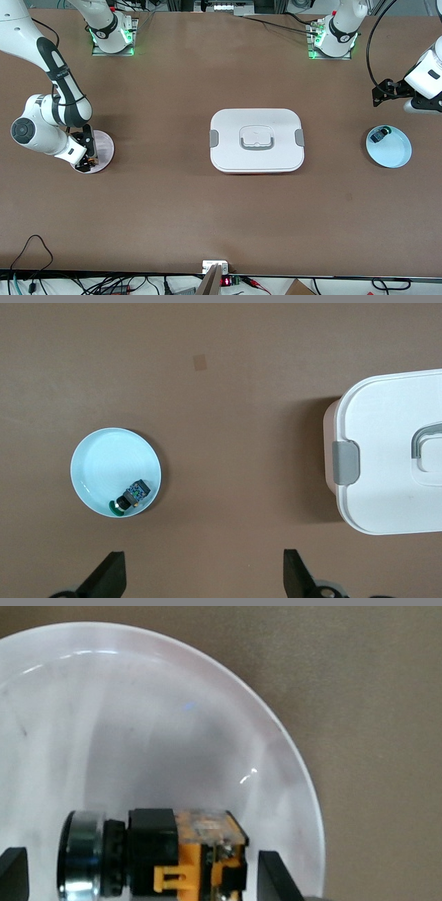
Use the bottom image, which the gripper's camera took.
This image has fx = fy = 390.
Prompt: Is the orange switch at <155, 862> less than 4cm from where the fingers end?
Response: Yes

